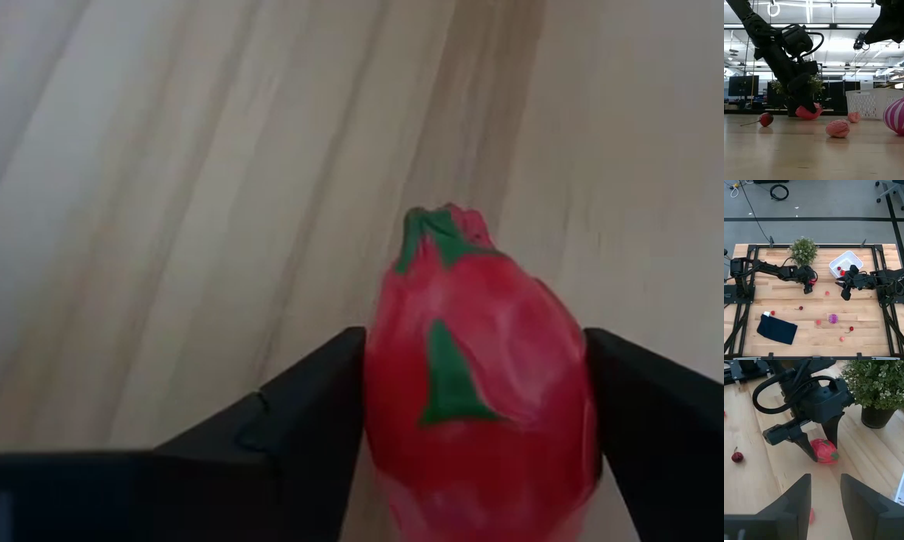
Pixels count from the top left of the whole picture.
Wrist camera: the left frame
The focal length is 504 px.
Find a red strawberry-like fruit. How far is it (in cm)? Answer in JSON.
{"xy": [476, 382], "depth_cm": 8.0}
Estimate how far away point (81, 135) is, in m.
0.150
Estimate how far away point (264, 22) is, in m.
0.160
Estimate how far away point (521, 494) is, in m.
0.081
